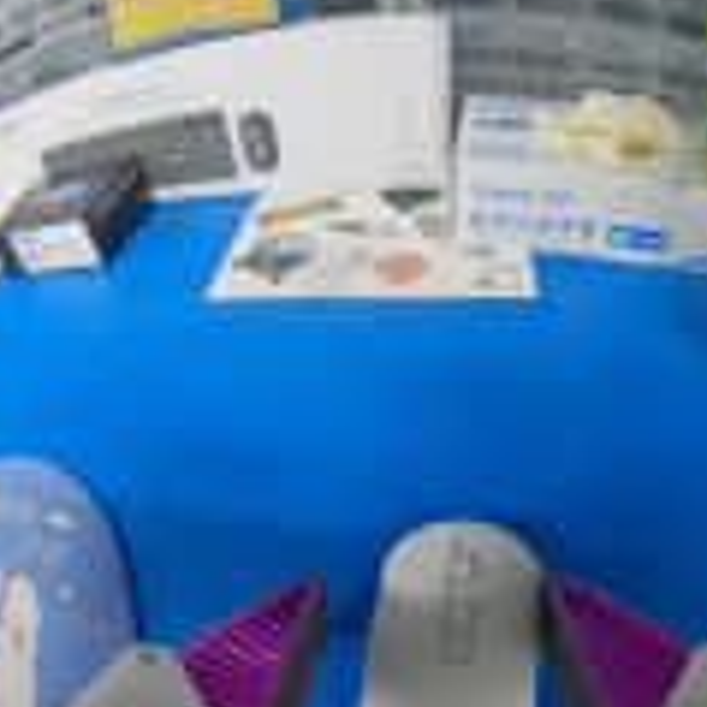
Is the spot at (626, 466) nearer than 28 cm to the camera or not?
Yes
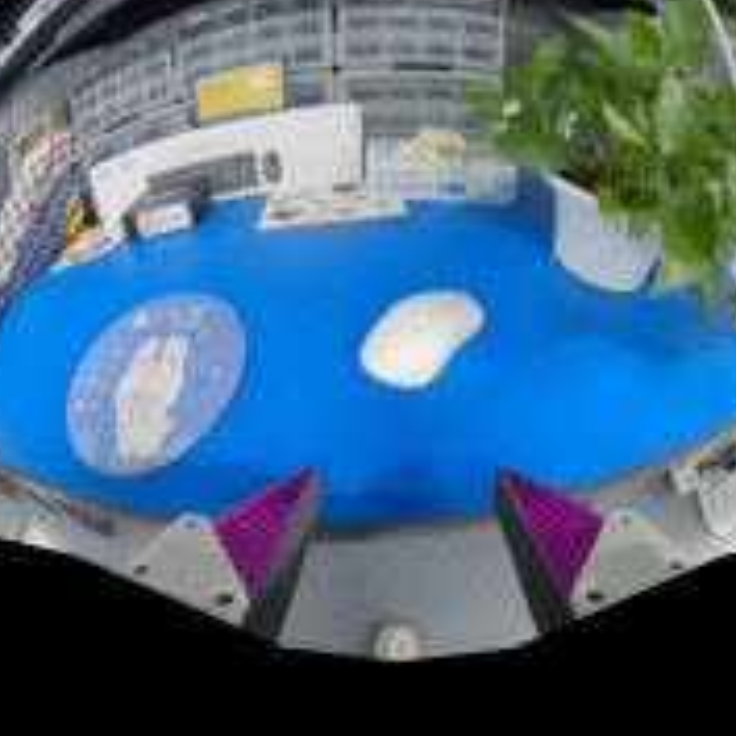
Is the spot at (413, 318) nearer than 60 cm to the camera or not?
Yes
